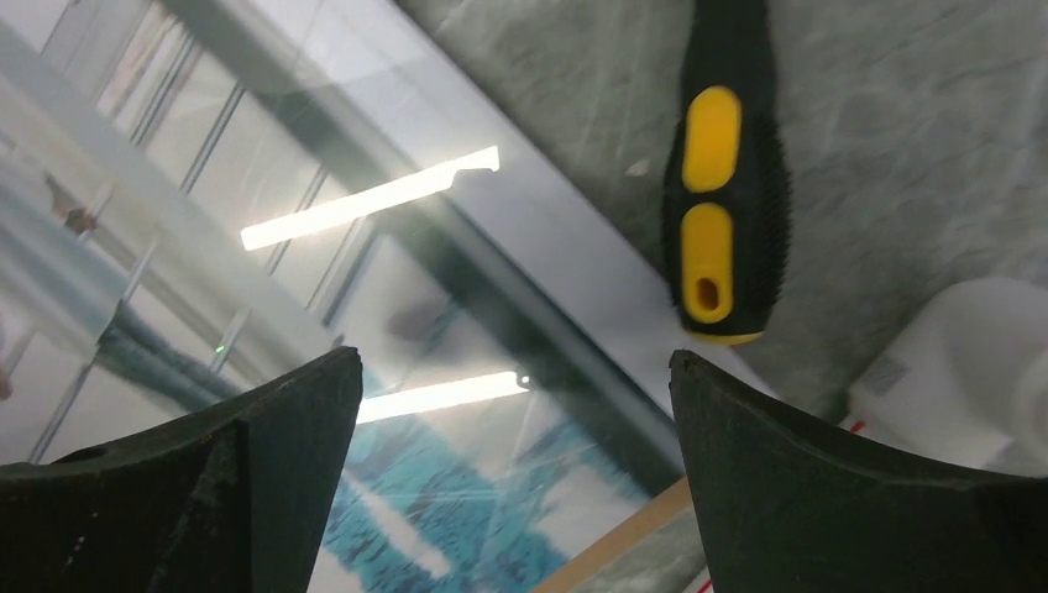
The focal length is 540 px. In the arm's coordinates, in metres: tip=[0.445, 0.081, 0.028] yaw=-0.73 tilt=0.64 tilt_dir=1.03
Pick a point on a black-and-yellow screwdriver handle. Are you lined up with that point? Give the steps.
Black-and-yellow screwdriver handle: pixel (726, 200)
Spot straight below the gripper: (523, 340)
Error right in the picture ≈ 0.052 m
Error up in the picture ≈ 0.045 m
Picture right, in the arm's axes = (cos(yaw), sin(yaw)) = (cos(-0.73), sin(-0.73)) = (0.745, -0.667)
Picture up, in the arm's axes = (-sin(yaw), cos(yaw)) = (0.667, 0.745)
Move = error right × picture right + error up × picture up = 0.052 × (0.745, -0.667) + 0.045 × (0.667, 0.745) = (0.069, -0.001) m
Target = tip + move = (0.445, 0.081) + (0.069, -0.001) = (0.514, 0.080) m
Length of the move = √(0.069² + (-0.001)²) = 0.069 m
Lined up (within 0.02 m)? 0.069 ≥ 0.02, so no
